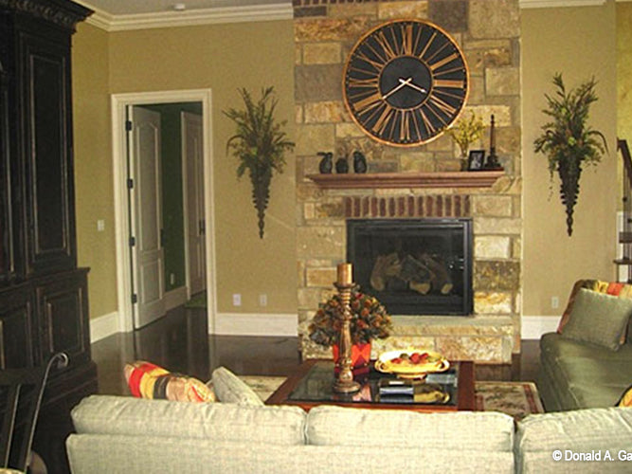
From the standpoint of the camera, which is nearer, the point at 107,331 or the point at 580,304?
the point at 580,304

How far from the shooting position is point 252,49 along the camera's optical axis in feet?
23.3

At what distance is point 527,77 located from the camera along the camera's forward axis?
22.0 feet

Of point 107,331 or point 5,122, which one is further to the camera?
point 107,331

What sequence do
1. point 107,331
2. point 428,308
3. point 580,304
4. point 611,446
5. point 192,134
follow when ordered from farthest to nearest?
point 192,134, point 107,331, point 428,308, point 580,304, point 611,446

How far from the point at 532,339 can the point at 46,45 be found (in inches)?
185

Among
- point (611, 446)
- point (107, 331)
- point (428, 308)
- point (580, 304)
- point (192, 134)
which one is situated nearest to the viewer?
point (611, 446)

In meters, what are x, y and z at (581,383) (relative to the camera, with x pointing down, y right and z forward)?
(0.73, 1.32, 3.73)

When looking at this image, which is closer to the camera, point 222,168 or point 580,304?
point 580,304

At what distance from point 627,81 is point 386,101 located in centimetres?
345

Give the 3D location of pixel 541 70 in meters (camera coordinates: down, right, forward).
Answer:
(-1.48, 2.01, 6.67)

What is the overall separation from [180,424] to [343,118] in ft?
14.2

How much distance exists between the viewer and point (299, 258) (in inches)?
252

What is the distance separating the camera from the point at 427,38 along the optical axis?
19.8ft

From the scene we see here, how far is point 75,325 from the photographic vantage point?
18.1 feet

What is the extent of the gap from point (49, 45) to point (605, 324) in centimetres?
413

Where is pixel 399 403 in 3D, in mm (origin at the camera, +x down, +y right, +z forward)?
(785, 394, 3542)

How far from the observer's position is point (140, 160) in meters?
7.78

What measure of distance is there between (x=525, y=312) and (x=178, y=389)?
16.5 ft

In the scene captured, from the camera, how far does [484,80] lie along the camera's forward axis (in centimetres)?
600

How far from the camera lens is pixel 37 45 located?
514 cm

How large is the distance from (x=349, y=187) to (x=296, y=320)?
169cm

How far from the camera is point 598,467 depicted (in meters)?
2.03
